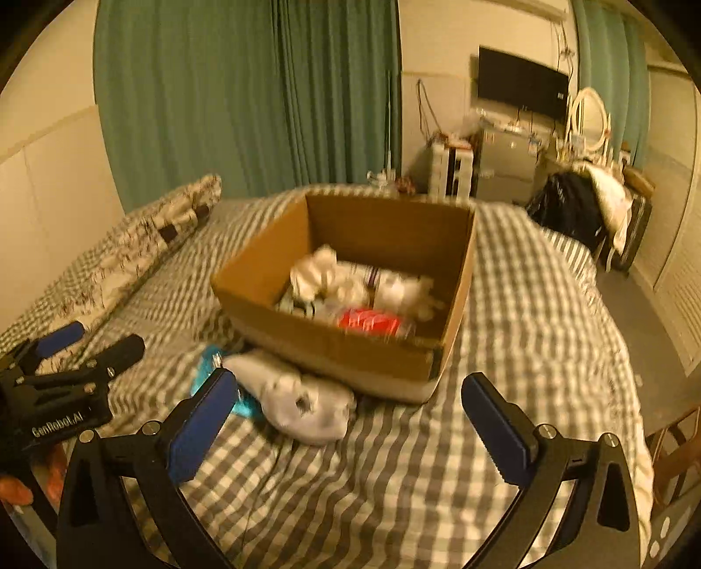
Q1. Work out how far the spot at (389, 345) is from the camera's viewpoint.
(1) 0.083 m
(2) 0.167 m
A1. (2) 0.167 m

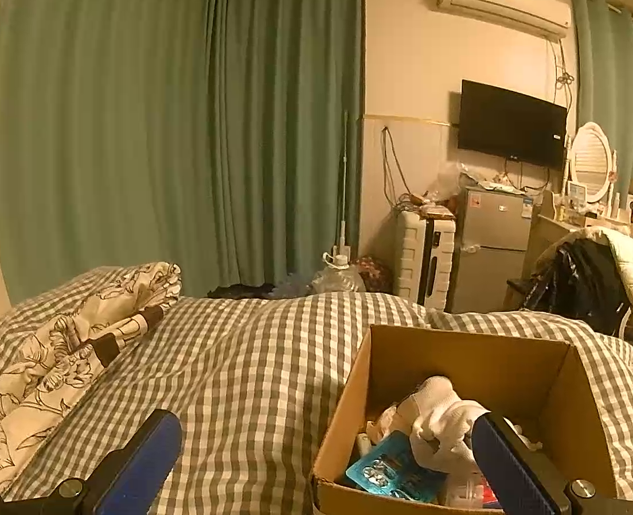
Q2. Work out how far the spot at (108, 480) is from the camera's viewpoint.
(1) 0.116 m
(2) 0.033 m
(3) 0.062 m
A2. (3) 0.062 m

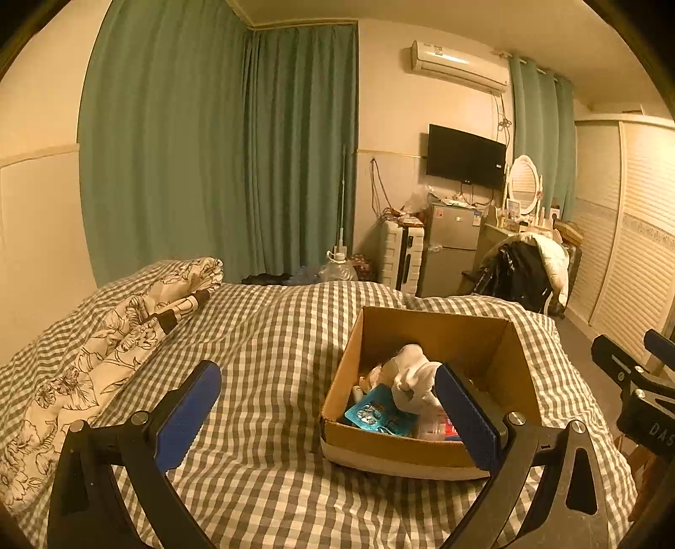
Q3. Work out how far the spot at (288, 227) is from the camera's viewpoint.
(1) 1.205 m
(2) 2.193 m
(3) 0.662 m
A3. (2) 2.193 m

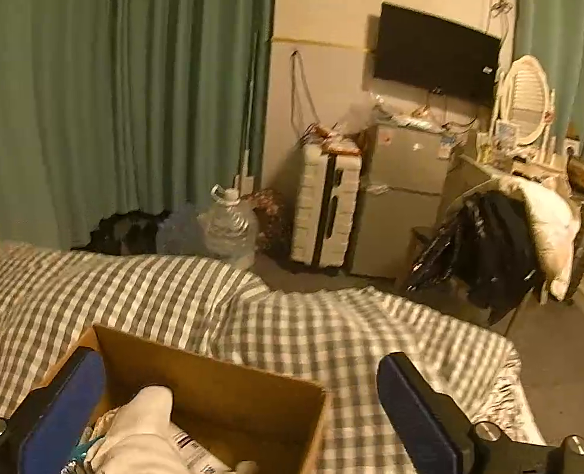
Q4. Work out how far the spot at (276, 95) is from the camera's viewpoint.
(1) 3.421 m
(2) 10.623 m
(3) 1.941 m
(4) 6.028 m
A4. (3) 1.941 m

